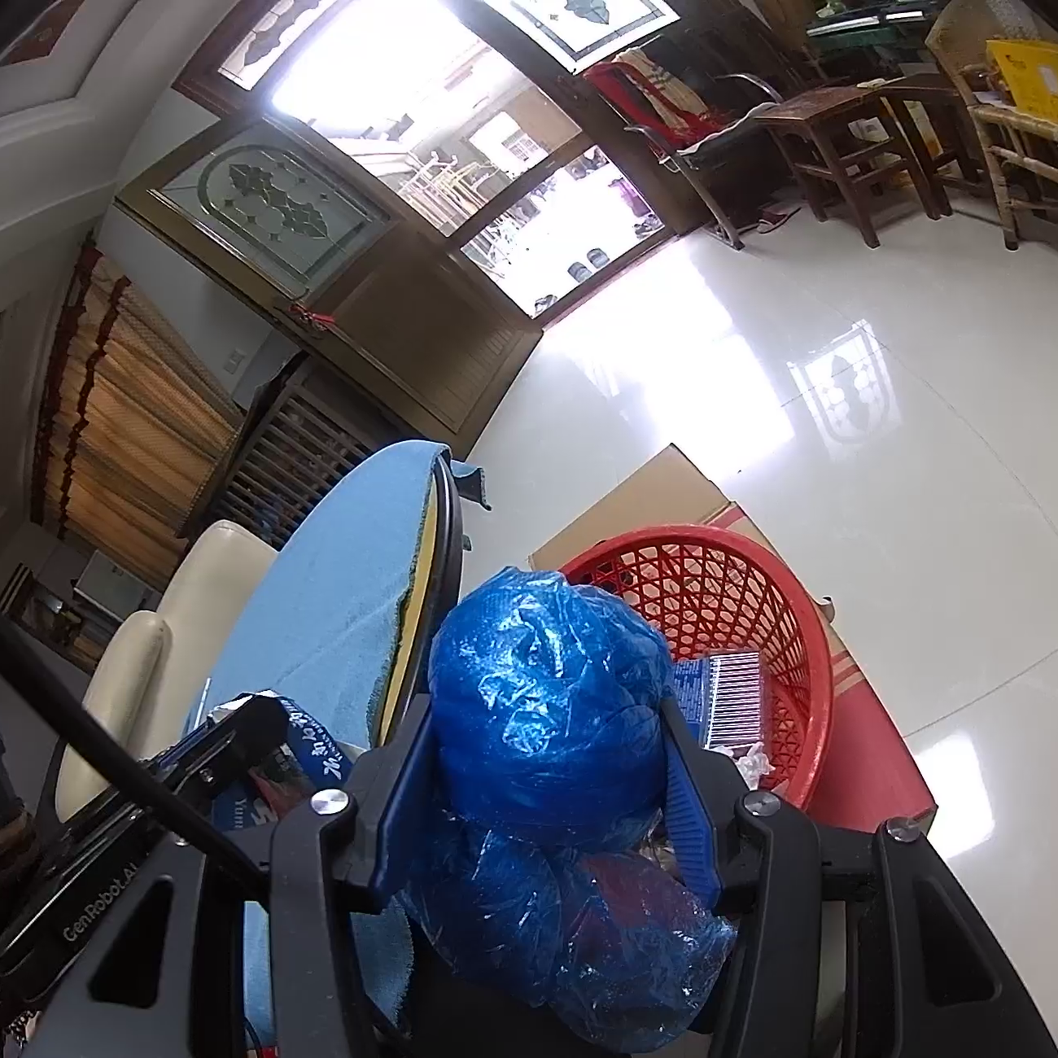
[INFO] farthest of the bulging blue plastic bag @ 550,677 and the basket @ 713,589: the basket
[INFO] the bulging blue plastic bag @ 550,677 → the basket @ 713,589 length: 24.6 centimetres
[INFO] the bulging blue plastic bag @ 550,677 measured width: 4.9 centimetres
